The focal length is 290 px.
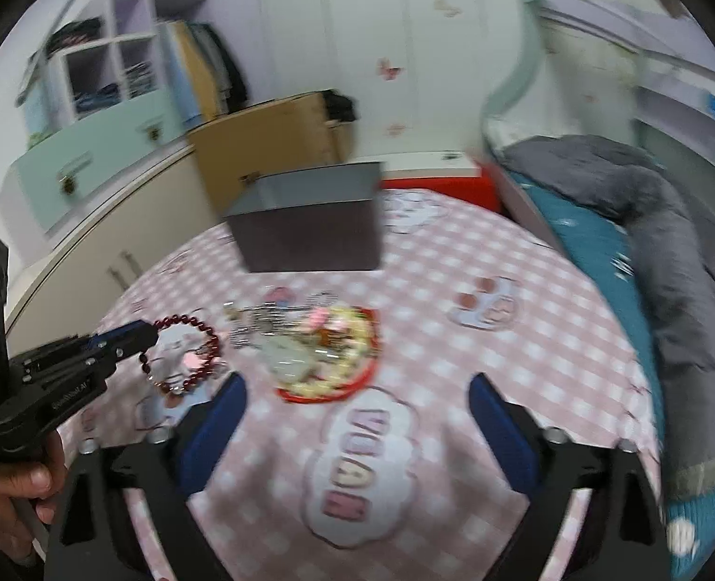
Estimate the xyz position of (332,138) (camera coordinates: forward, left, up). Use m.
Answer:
(1.166, 0.109, 0.671)

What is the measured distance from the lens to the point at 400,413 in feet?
0.520

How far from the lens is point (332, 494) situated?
12.6cm

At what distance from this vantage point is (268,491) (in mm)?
130

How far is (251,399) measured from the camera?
17.8 centimetres

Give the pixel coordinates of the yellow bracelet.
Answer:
(329, 361)

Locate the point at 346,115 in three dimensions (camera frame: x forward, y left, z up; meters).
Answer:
(1.216, 0.050, 0.838)

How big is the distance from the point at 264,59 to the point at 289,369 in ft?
5.269

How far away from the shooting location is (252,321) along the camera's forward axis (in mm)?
233

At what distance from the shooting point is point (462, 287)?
8.89 inches

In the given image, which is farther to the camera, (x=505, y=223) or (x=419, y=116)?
(x=419, y=116)

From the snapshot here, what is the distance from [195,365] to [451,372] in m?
0.193

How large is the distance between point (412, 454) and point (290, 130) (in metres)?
0.936

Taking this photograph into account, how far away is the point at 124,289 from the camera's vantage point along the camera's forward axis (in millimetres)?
630

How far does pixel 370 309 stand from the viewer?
20.7cm

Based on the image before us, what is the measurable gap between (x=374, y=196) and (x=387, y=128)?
144.4 cm

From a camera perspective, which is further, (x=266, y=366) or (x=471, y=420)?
(x=266, y=366)

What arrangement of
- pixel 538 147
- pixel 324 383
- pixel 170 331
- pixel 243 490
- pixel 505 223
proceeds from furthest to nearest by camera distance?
pixel 538 147 → pixel 505 223 → pixel 170 331 → pixel 324 383 → pixel 243 490
